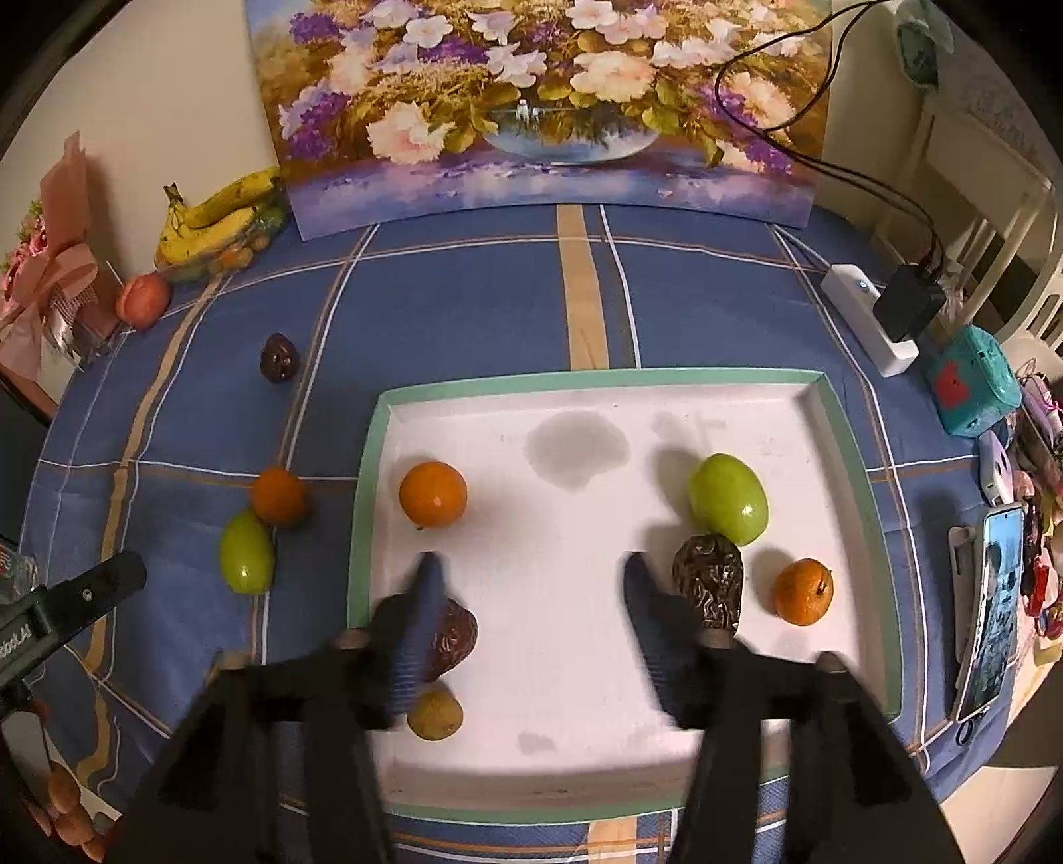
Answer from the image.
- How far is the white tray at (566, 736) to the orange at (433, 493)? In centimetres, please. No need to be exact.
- 14 centimetres.
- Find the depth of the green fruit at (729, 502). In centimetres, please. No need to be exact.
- 18 centimetres.
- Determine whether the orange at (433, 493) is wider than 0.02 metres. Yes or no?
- Yes.
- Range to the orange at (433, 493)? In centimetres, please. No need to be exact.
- 19 centimetres.
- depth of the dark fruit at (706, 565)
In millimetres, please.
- 166 millimetres.
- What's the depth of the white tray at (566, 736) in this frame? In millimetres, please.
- 162 millimetres.
